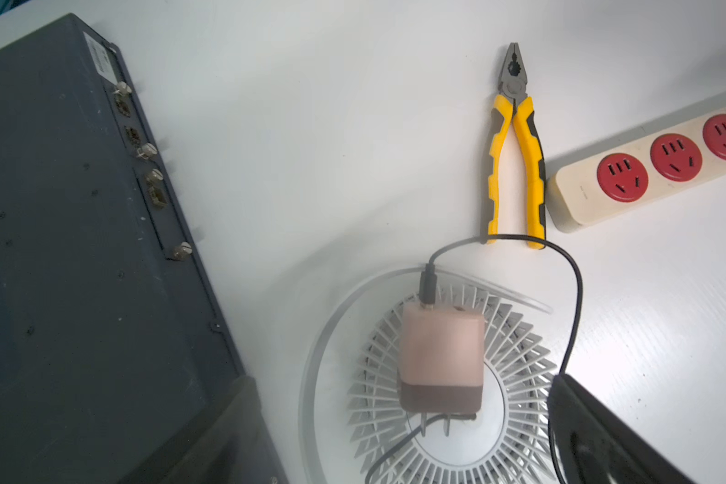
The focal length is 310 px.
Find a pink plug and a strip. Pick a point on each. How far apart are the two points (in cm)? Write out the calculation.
Pink plug: at (439, 348), depth ≈ 15.1 cm
Strip: at (692, 153), depth ≈ 23.7 cm
Offset across the image ≈ 23.0 cm
Depth offset = 23.7 - 15.1 = 8.6 cm
Straight-line distance = √(offset across the image² + depth offset²) = √(23.0² + 8.6²) = 24.6 cm
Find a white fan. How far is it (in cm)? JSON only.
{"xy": [516, 367], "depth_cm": 18.0}
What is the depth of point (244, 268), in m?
0.261
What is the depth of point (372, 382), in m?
0.178
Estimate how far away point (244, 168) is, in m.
0.283
